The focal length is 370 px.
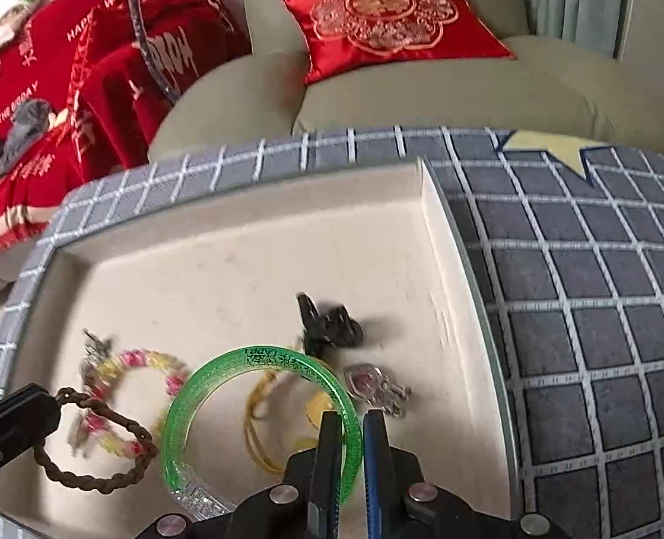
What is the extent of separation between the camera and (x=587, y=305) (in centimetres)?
16.8

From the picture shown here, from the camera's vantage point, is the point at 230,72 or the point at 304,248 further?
the point at 230,72

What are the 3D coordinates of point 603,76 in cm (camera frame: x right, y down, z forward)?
(50.6, -40.8, 48.8)

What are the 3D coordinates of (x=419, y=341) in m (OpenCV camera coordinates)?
(0.043, 0.034, 0.172)

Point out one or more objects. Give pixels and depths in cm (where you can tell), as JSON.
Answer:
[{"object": "pink bead bracelet", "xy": [139, 360]}, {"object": "cream tray", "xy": [215, 257], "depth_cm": 23.0}]

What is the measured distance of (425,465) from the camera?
135 mm

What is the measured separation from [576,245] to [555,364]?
8.8 centimetres

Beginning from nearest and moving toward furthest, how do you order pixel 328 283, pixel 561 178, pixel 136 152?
pixel 328 283 → pixel 561 178 → pixel 136 152

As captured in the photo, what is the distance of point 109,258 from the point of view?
25.4cm

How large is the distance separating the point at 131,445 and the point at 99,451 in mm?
31

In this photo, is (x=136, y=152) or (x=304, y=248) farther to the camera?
(x=136, y=152)

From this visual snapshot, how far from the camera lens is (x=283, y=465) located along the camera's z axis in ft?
0.47

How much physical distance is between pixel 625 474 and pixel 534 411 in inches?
2.41

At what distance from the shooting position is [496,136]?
273mm

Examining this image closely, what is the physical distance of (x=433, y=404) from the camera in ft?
0.50

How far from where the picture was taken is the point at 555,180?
0.23m

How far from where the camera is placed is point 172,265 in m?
0.23

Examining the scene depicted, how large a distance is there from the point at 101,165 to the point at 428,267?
0.80 meters
